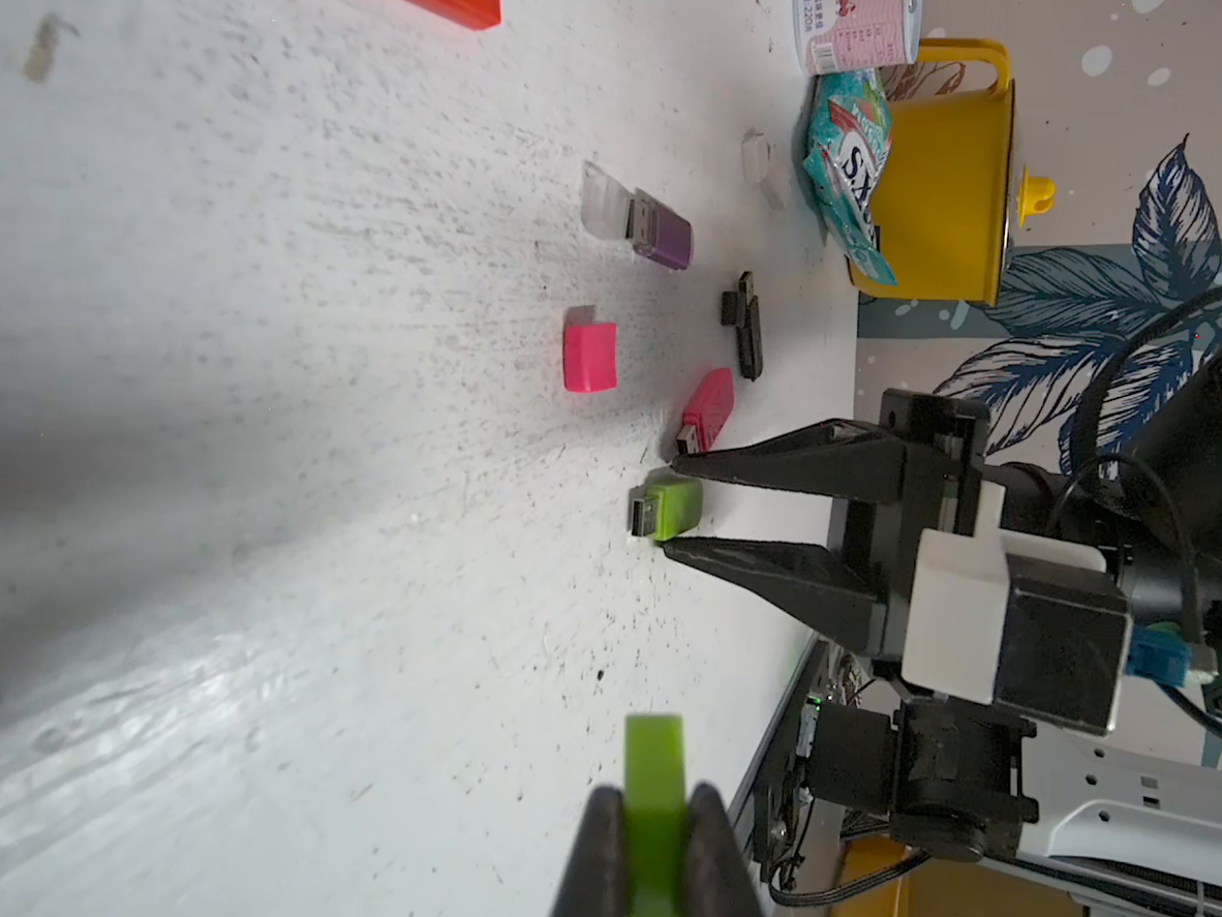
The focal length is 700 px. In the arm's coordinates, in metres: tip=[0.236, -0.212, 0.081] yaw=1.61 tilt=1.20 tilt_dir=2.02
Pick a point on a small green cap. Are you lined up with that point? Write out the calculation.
Small green cap: pixel (651, 834)
Where the gripper would land, going straight down: (293, 715)
Gap right in the image ≈ -0.008 m, ignoring height (the point only appears right of the landing spot because of the viewpoint)
Gap up in the image ≈ 0.003 m
Image right, in the arm's axes = (cos(yaw), sin(yaw)) = (cos(1.61), sin(1.61)) = (-0.039, 0.999)
Image up, in the arm's axes = (-sin(yaw), cos(yaw)) = (-0.999, -0.039)
Move = gap right × image right + gap up × image up = -0.008 × (-0.039, 0.999) + 0.003 × (-0.999, -0.039) = (-0.003, -0.008) m
Goal = tip + move = (0.236, -0.212) + (-0.003, -0.008) = (0.233, -0.220) m
Length of the move = √((-0.003)² + (-0.008)²) = 0.009 m
Lined up (within 0.02 m)? 0.009 < 0.02, so yes
